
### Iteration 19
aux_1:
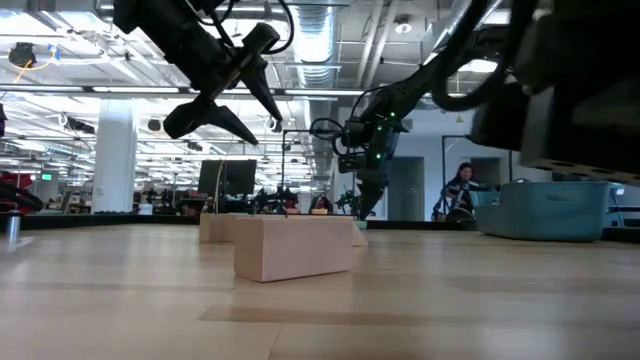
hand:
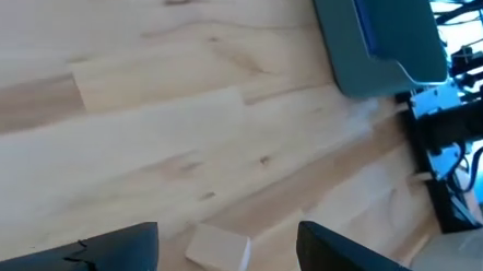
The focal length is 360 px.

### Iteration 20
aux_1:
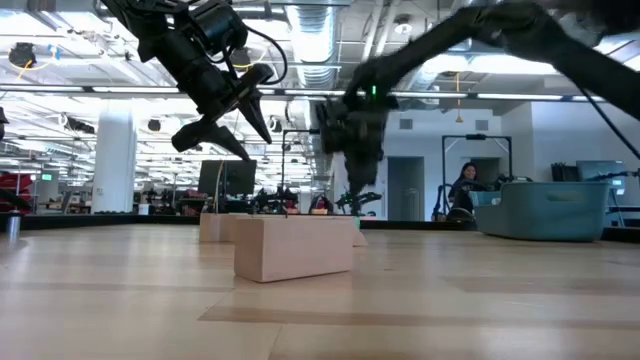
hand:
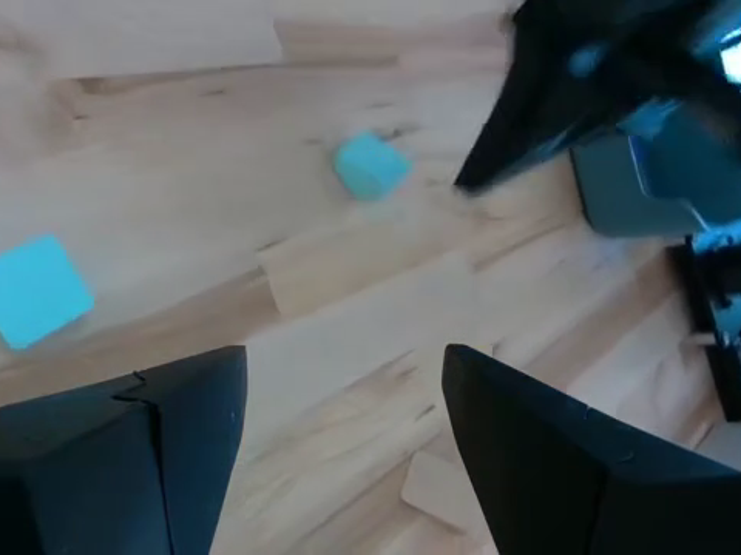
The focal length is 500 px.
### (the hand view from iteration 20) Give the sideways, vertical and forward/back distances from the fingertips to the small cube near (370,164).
The fingertips need to go 3.1 cm to the right, 2.1 cm up and 20.0 cm forward.

